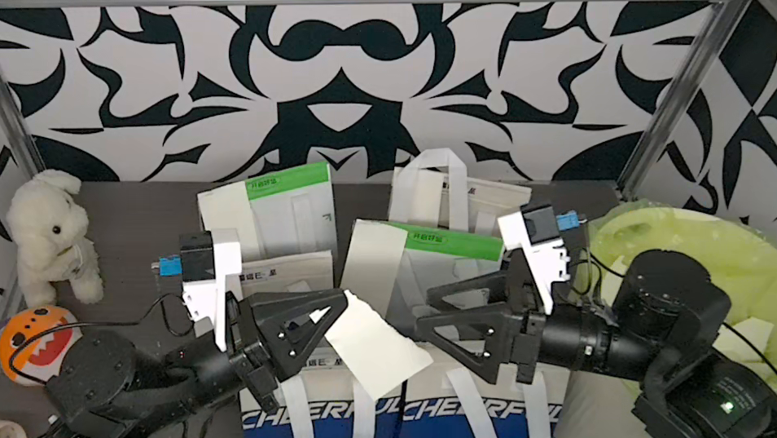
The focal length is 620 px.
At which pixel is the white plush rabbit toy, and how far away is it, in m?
(50, 224), 0.928 m
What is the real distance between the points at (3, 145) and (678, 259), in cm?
111.5
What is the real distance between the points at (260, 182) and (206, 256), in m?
0.45
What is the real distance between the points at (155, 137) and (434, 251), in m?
0.64
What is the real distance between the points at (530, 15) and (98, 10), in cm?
70.9
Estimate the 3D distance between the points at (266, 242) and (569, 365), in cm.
50.8
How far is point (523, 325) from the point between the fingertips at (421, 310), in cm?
9.4
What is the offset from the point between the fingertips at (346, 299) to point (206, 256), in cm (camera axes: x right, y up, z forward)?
-10.8, 3.7, -5.9
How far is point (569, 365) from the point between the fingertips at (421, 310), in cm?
13.3
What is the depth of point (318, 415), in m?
0.76
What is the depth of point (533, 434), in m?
0.76
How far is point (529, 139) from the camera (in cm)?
121.6
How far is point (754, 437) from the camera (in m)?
0.45
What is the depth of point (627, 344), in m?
0.51
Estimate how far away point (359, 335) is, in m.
0.53
